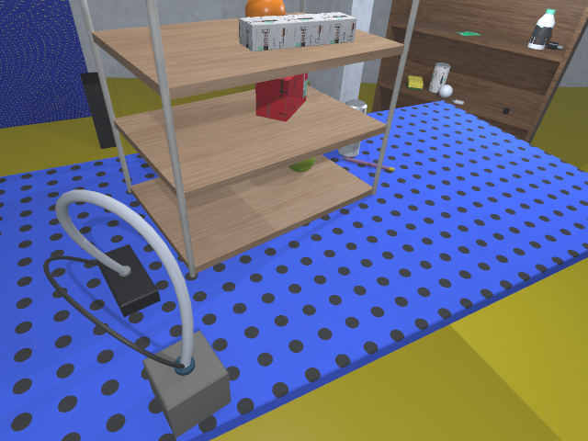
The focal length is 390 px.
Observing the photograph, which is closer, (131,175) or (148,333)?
(148,333)

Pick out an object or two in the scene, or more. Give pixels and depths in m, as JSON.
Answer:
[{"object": "box", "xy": [280, 96], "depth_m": 0.717}]

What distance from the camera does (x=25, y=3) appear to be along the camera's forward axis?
2.140 m

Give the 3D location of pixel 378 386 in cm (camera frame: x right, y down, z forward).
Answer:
(26.8, 52.8, 123.1)

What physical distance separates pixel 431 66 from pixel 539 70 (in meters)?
0.451

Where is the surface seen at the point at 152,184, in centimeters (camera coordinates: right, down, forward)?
(-29.7, -7.7, 81.5)

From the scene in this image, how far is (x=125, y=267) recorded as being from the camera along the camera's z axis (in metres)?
0.597

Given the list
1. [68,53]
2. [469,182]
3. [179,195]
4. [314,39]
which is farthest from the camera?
[68,53]

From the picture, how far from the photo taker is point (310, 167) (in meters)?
0.866

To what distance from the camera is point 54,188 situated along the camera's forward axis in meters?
0.806

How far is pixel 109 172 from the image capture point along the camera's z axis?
2.844ft

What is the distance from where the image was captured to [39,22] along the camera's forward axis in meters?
2.215

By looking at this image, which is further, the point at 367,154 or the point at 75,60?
the point at 75,60

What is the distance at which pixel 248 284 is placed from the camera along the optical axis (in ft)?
2.069

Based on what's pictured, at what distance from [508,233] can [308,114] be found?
18.39 inches

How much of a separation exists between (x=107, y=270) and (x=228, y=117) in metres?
0.354

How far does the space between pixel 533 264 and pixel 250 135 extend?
56.6 centimetres

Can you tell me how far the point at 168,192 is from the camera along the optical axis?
79.5cm
